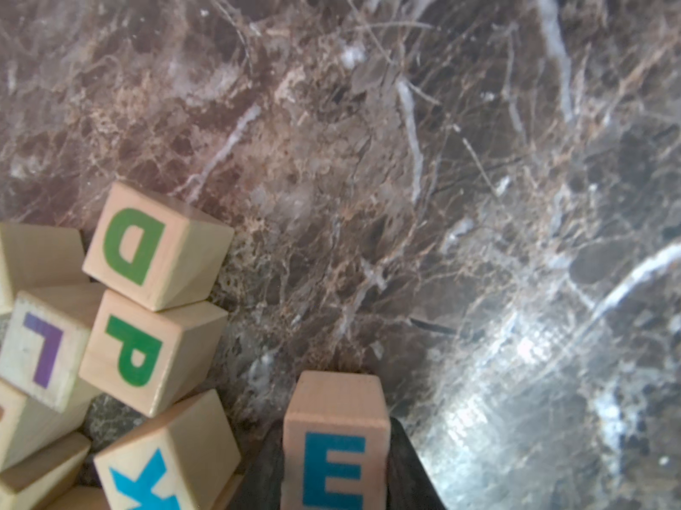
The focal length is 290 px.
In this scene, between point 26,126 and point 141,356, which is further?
point 26,126

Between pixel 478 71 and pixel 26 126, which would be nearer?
pixel 478 71

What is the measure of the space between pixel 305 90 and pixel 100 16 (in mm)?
97

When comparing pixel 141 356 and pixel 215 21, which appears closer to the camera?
pixel 141 356

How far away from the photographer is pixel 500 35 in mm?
104

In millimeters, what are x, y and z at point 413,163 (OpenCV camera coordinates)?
(27, -31, 107)

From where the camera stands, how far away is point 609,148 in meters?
0.10

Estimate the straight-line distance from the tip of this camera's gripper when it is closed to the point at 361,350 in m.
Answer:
0.03

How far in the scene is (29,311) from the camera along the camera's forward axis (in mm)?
92

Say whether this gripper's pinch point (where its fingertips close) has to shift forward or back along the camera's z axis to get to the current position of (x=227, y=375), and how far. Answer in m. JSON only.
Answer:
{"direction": "forward", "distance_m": 0.021}

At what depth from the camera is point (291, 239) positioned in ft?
0.37

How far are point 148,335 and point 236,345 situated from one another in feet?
0.11

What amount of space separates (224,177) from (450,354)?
4.28 inches

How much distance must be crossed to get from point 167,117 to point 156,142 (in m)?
0.01

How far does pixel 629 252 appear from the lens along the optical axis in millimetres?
99

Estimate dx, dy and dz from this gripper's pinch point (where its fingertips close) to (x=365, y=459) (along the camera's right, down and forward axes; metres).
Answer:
(0.008, -0.003, -0.020)

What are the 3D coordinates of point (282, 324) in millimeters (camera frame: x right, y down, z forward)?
(-23, 26, 113)

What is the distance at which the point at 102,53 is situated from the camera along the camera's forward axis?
0.400 ft

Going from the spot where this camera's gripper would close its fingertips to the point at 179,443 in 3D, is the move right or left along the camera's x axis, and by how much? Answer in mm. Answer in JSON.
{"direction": "left", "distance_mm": 50}

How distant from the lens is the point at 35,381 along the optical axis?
92 millimetres

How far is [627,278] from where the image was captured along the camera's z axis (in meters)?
0.10

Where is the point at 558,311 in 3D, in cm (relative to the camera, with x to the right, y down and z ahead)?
(7.6, 1.9, 10.1)

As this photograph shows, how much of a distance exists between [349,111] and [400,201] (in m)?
0.04

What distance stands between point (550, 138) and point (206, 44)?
135 mm

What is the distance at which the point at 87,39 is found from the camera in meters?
0.12
